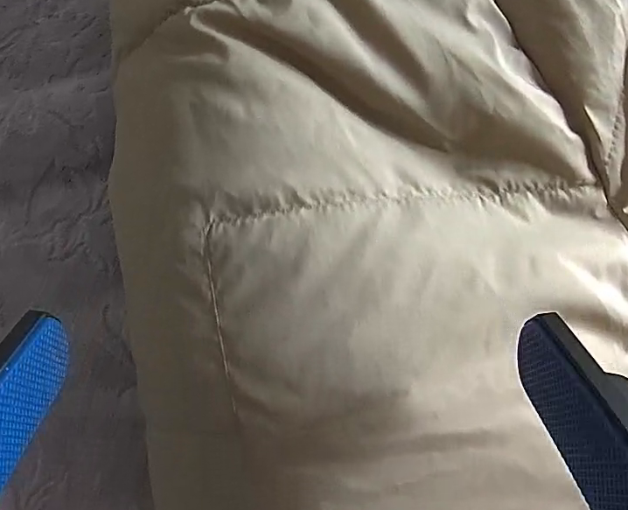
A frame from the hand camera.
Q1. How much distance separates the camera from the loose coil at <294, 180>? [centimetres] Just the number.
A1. Not found

Q2. Where in the image do you see the tan puffer jacket, and how far from the camera (in centimetres)?
A2. <373, 106>, 15.3 cm

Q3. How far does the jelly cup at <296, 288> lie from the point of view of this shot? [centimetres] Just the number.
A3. Not in view

